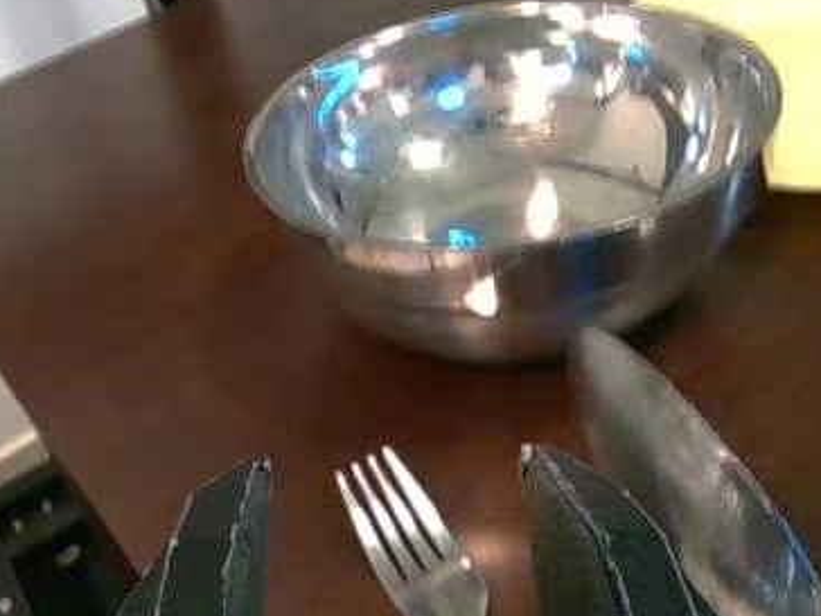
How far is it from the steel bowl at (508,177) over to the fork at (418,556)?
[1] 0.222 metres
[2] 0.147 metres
[2]
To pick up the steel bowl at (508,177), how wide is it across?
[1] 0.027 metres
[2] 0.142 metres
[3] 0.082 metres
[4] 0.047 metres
[2]
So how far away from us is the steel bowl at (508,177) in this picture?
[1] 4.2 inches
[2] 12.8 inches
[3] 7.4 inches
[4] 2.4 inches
[2]
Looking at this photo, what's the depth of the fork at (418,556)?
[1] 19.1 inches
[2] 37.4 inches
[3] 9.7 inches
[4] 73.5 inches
[3]
